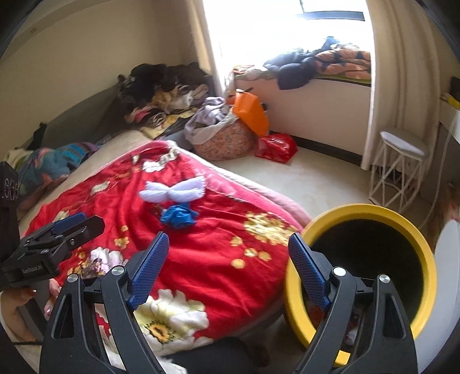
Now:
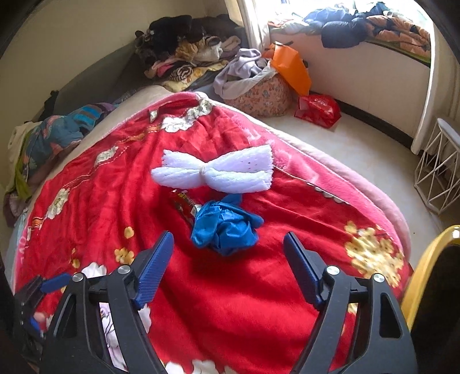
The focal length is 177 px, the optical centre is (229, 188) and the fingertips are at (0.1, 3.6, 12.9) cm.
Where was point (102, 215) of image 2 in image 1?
[105, 221]
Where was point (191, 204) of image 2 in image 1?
[161, 209]
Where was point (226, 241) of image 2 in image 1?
[176, 219]
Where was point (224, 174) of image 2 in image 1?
[178, 191]
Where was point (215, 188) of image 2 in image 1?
[174, 200]
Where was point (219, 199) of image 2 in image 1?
[176, 206]
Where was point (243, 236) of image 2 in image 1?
[185, 216]
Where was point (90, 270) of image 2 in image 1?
[97, 251]
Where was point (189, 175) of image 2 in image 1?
[160, 194]
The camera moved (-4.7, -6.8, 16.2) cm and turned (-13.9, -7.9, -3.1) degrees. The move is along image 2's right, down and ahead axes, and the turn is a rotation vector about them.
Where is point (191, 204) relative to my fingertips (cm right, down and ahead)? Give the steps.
Same point in image 1: (161, 209)
Lens distortion: small
Corrected for the turn = (161, 209) rotated by (13.9, 7.9, 3.1) degrees = (188, 163)
Parallax in y = 163 - 204 = -41 px
Pixels from centre = 163 - 188 = -25 px
Depth = (focal length * move down - pixels from centre * move ahead) / parallax = (177 * (-6.8) - (-25) * 16.2) / (-41) = (-1203.6 - (-405)) / (-41) = -798.6 / (-41) = 19.5 cm
Right of the camera = (x - centre x) * depth / focal length = (191 - 229) * 19.5 / 177 = -4.2 cm
Down from the camera = (y - centre y) * depth / focal length = (204 - 188) * 19.5 / 177 = 1.8 cm
From the fingertips = (right, down, depth) - fingertips = (-4.2, 1.8, 19.5) - (0.1, 3.6, 12.9) = (-4.3, -1.8, 6.6) cm
Would closing now pinch that exact spot? no
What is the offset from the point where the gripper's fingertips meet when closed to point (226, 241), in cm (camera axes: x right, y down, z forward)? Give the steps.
Same point in image 1: (176, 219)
Lens distortion: small
Corrected for the turn = (176, 219) rotated by (13.9, 7.9, 3.1) degrees = (202, 173)
Parallax in y = 173 - 241 = -68 px
Pixels from centre = 173 - 188 = -15 px
Depth = (focal length * move down - pixels from centre * move ahead) / parallax = (177 * (-6.8) - (-15) * 16.2) / (-68) = (-1203.6 - (-243)) / (-68) = -960.6 / (-68) = 14.1 cm
Right of the camera = (x - centre x) * depth / focal length = (226 - 229) * 14.1 / 177 = -0.2 cm
Down from the camera = (y - centre y) * depth / focal length = (241 - 188) * 14.1 / 177 = 4.2 cm
From the fingertips = (right, down, depth) - fingertips = (-0.2, 4.2, 14.1) - (0.1, 3.6, 12.9) = (-0.3, 0.6, 1.2) cm
Would closing now pinch that exact spot? maybe
